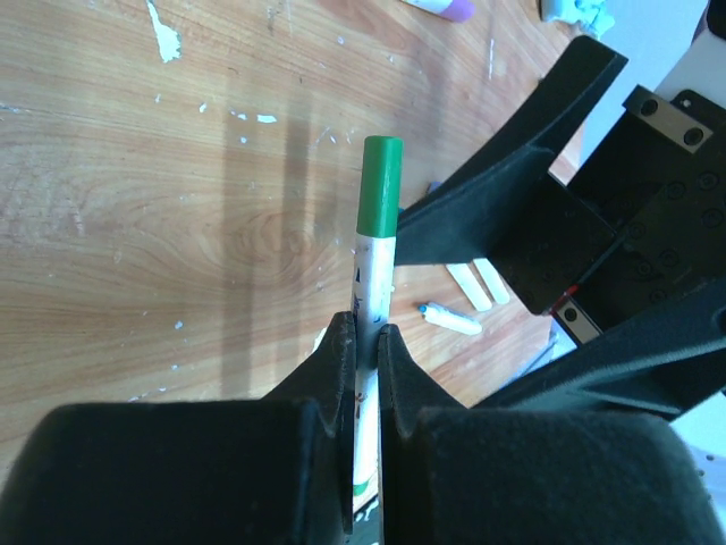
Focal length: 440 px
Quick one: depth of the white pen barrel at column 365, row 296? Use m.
approx. 0.139 m
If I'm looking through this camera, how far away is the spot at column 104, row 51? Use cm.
approx. 11.3 cm
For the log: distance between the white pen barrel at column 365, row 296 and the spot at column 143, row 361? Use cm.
approx. 7.2 cm
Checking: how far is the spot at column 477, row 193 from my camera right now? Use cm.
approx. 17.0 cm
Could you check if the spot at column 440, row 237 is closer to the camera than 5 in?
nope
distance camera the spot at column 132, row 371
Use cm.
approx. 13.5 cm
